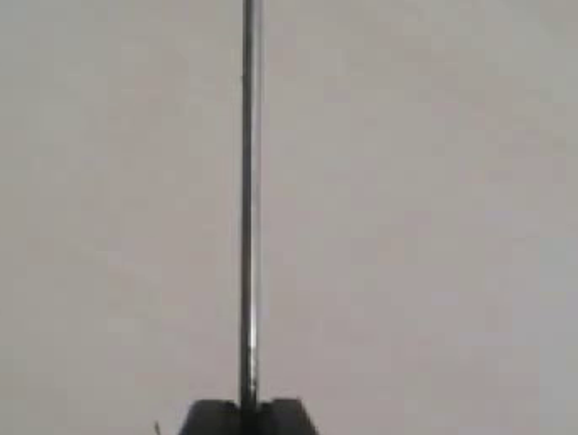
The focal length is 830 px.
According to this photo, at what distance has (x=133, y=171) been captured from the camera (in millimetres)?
231

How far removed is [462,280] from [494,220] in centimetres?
1.9

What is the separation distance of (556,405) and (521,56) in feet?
0.325

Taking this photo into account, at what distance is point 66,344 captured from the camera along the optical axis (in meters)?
0.242

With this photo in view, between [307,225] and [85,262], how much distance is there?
2.56 inches

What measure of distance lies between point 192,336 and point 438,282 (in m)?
0.072

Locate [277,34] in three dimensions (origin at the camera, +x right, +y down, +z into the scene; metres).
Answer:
(-0.003, -0.049, 0.224)

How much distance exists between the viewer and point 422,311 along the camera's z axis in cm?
23.8

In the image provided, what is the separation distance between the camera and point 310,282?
0.778ft

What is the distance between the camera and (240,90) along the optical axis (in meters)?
0.227

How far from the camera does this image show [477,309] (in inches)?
9.37

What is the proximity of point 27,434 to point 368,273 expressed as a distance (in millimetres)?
114

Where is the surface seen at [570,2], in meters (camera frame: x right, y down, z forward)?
(0.072, -0.055, 0.222)

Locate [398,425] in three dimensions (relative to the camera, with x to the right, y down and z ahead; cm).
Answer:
(3.2, 6.1, 24.5)

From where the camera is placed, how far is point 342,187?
232 millimetres

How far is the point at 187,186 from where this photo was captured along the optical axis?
0.232 metres

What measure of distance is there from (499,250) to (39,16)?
0.464 ft

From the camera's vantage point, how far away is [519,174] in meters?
0.230

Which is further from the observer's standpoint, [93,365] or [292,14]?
[93,365]

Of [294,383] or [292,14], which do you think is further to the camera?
[294,383]
